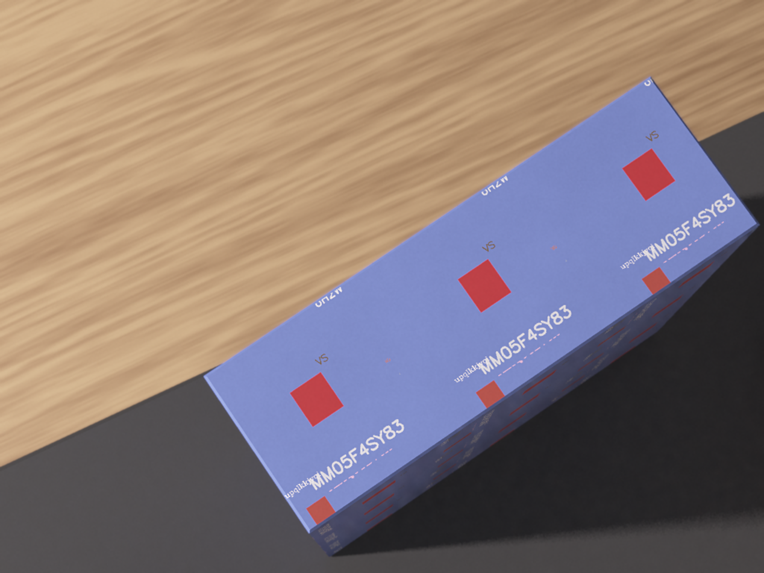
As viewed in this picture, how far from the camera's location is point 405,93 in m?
1.628

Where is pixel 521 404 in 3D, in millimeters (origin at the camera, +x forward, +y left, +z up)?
(597, -45, -38)

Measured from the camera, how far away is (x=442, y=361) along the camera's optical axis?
1.731ft

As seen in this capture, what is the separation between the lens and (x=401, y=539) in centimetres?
72.1

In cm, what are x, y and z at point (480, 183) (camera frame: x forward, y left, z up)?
(161.4, -8.5, 9.0)

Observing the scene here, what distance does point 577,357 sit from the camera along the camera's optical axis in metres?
0.561

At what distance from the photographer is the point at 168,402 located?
730 millimetres

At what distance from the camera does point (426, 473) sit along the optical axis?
615 millimetres

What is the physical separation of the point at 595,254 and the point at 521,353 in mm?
36

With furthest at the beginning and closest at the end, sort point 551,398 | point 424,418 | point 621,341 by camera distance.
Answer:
point 551,398 > point 621,341 > point 424,418

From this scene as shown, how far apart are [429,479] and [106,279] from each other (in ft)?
3.194

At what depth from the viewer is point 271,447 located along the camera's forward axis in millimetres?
523

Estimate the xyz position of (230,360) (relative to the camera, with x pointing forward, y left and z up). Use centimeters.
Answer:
(52.8, 4.3, -2.1)

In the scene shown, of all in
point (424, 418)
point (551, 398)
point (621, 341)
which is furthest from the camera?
point (551, 398)

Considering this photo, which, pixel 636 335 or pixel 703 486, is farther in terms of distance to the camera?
pixel 703 486

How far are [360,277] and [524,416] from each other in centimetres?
16.9

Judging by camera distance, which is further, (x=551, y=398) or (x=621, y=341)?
(x=551, y=398)

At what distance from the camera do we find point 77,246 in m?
1.604

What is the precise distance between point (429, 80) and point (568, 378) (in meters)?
1.014

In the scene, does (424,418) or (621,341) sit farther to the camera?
(621,341)

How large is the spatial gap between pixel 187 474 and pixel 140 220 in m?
0.902

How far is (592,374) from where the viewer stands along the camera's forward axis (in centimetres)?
71.8

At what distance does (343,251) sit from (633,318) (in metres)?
1.049
